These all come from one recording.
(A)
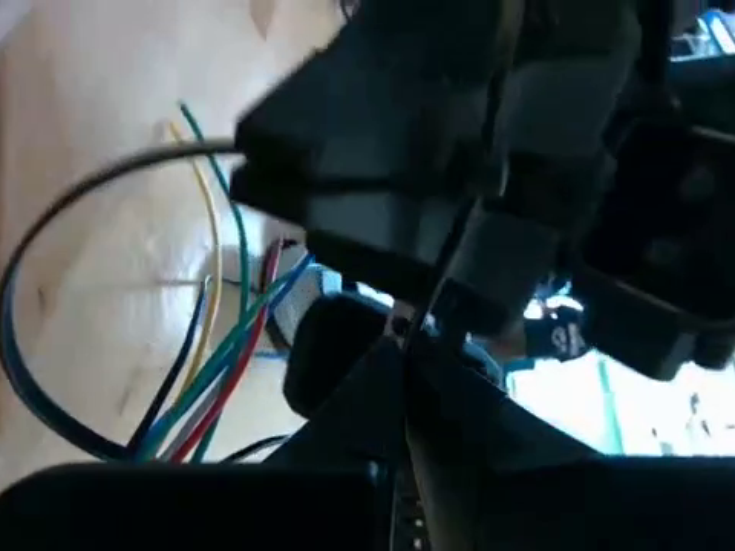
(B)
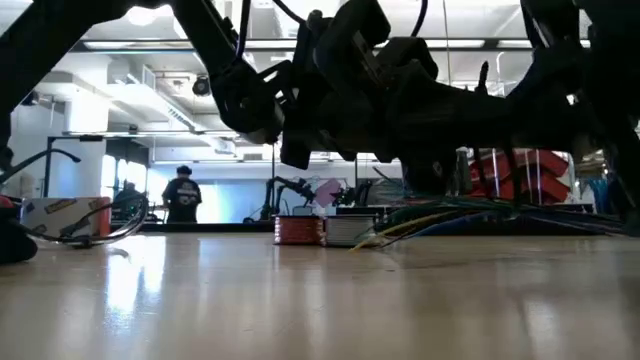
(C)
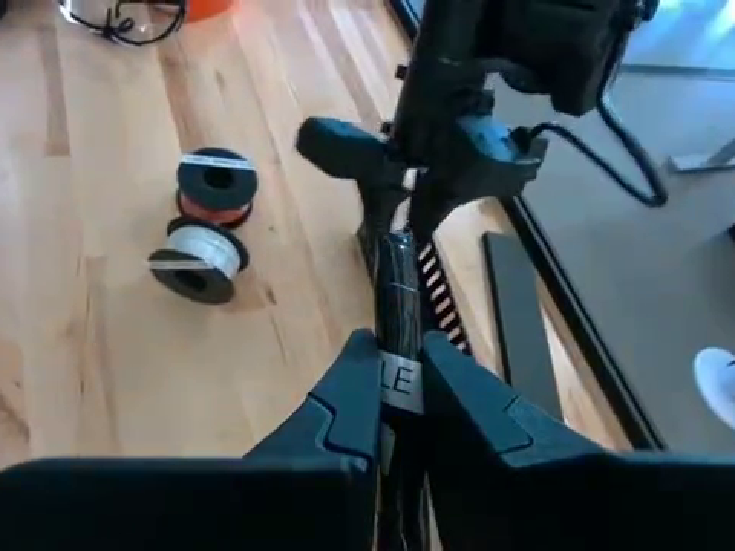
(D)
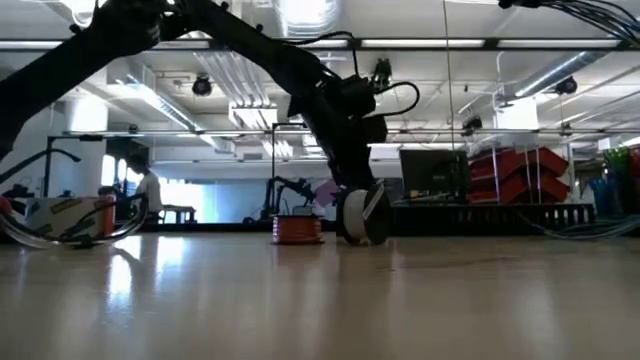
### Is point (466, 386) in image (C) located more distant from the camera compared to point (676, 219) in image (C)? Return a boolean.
false

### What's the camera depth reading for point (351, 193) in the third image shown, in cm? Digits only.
50.2

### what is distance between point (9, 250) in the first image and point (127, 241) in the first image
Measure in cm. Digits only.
3.9

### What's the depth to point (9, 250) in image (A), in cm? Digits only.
12.0

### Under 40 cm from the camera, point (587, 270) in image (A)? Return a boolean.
true

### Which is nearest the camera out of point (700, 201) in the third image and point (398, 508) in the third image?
point (398, 508) in the third image

